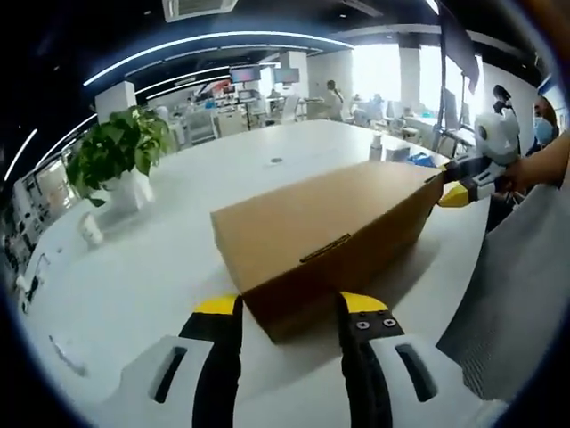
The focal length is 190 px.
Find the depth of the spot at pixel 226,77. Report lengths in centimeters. 494.5
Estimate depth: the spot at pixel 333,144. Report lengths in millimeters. 711
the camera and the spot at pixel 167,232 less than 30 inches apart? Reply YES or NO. YES.
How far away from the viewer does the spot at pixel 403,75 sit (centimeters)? 321.5
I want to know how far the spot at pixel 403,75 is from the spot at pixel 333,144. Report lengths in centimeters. 489.4
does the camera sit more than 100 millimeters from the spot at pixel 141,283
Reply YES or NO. YES.
